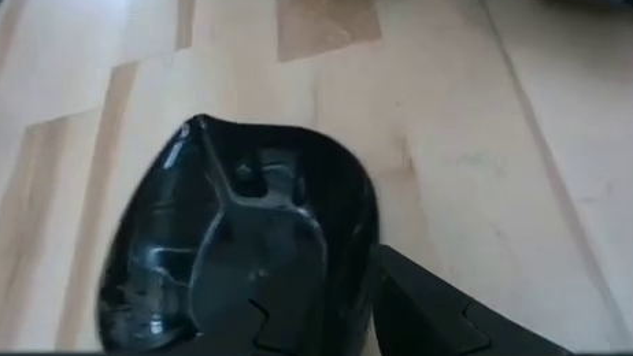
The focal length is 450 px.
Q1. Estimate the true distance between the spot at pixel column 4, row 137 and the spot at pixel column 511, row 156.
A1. 23.1 cm

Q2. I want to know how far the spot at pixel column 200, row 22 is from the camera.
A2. 22.5 cm

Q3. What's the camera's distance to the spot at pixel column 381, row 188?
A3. 15.4 cm

